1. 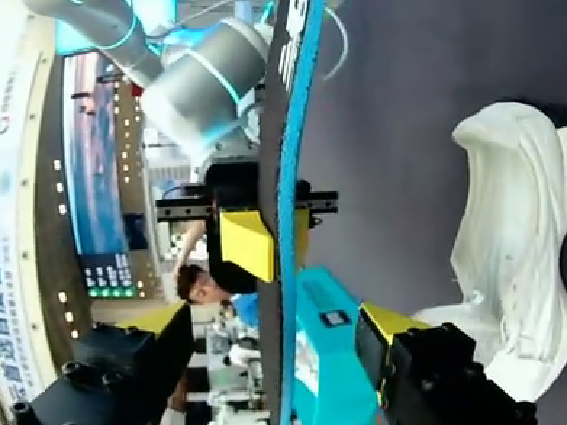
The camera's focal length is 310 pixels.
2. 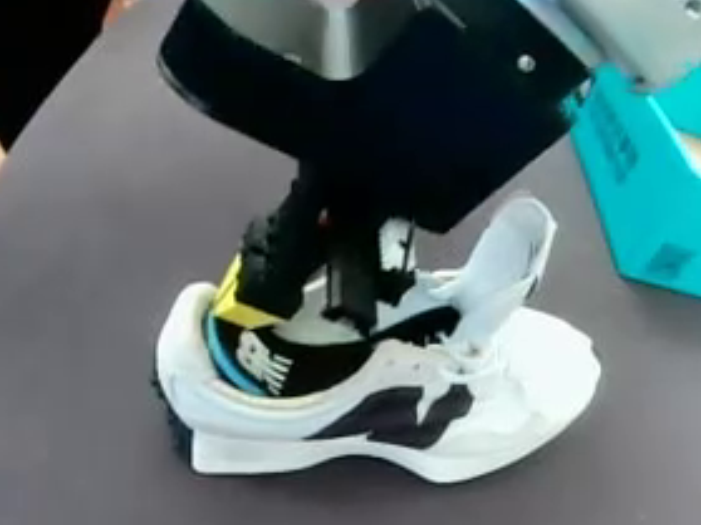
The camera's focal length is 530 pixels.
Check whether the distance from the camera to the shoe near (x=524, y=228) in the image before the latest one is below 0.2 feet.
nope

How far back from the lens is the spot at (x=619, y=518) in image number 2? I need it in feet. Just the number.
1.0

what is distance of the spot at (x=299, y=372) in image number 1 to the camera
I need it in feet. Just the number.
2.3

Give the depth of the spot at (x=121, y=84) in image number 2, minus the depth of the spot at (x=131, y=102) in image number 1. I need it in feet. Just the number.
-17.2

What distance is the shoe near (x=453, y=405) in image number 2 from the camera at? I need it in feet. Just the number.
0.9

